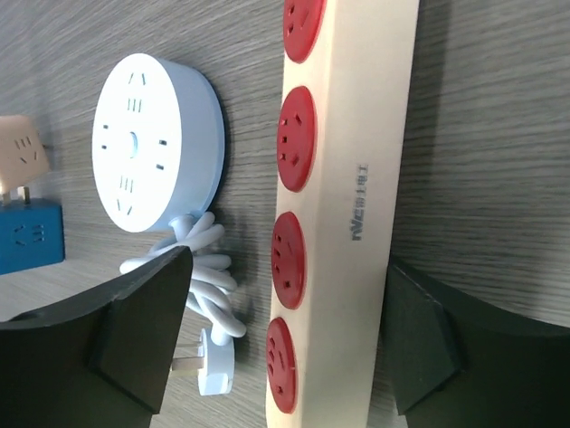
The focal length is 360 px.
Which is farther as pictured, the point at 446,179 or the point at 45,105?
the point at 45,105

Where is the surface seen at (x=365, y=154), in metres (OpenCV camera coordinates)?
(0.025, -0.018, 0.108)

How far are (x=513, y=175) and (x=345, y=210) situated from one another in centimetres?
6.0

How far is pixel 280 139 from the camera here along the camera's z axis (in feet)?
0.42

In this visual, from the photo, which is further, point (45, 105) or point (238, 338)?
point (45, 105)

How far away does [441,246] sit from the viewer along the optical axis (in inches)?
5.35

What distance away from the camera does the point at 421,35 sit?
13.1 centimetres

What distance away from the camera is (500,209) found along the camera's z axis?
12.2cm

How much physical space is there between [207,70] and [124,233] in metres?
0.15

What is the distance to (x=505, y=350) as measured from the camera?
2.36 inches

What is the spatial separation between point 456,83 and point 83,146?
0.29 metres

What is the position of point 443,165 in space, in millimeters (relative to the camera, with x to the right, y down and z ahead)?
(59, -18, 132)

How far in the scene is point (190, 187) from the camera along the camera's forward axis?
0.18m

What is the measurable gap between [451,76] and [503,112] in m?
0.02

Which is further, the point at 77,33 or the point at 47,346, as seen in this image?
the point at 77,33

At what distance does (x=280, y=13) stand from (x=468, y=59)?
0.09 metres

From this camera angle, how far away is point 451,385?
0.259 feet

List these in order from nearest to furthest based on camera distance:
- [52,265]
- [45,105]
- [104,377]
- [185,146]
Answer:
[104,377] → [185,146] → [45,105] → [52,265]

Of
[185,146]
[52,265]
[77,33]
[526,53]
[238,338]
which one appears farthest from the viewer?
[52,265]

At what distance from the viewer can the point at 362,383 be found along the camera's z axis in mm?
125

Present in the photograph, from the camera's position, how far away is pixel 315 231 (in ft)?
0.36

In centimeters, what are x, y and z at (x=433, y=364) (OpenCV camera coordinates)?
(3.7, 3.8, 8.8)

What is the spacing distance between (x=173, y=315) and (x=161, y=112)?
104 millimetres
